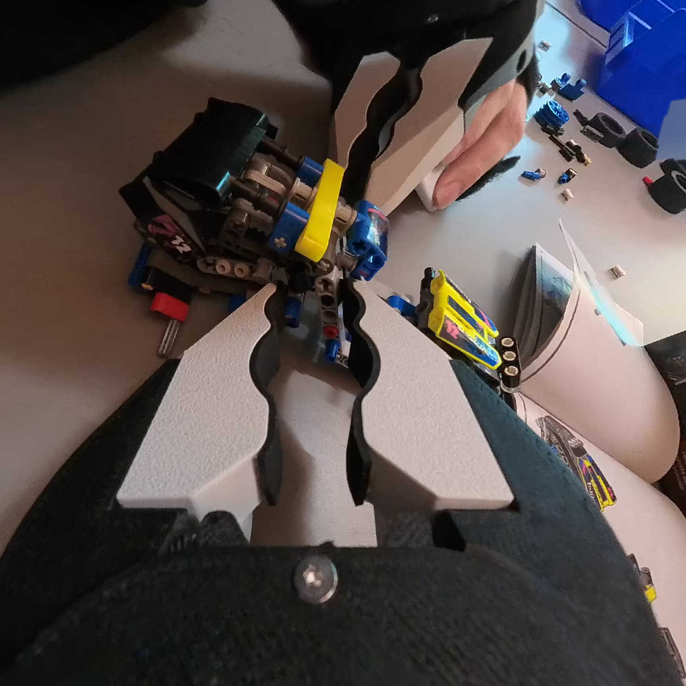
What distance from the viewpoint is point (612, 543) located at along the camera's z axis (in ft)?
0.207

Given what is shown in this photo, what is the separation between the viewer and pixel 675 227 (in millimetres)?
418

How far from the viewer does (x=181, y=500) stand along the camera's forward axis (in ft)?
0.206

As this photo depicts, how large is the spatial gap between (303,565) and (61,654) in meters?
0.029

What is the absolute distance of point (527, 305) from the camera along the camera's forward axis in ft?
0.835

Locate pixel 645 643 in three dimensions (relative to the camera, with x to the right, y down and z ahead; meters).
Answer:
(0.038, 0.038, 0.054)

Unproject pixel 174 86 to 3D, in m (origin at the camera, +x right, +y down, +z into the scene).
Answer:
(-0.104, -0.158, 0.210)

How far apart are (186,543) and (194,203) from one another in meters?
0.090

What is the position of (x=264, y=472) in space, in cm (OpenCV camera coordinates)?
(-1.6, 2.5, 7.3)

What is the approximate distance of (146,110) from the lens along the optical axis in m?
0.195

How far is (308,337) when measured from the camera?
0.181m

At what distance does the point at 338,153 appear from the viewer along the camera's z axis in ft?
0.537

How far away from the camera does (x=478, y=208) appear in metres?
0.287

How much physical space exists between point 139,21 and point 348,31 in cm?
14.9

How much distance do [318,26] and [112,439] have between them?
347mm

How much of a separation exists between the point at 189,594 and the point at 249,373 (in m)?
0.047

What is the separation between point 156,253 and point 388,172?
0.101 meters

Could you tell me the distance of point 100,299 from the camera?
147mm
